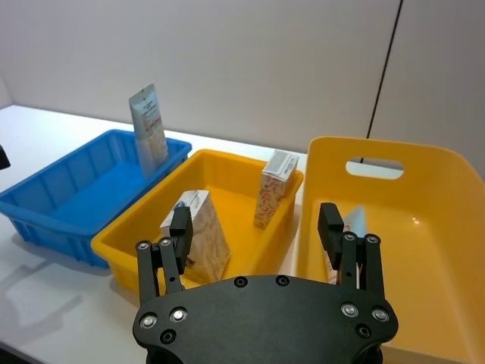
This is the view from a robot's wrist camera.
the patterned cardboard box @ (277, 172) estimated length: 11.5 cm
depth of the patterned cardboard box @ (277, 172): 37.6 cm
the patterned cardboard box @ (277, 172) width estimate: 3.0 cm
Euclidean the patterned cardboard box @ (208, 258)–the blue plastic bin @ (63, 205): 29.7 cm
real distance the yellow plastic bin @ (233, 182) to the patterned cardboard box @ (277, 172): 13.6 cm
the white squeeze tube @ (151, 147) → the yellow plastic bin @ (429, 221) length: 42.5 cm
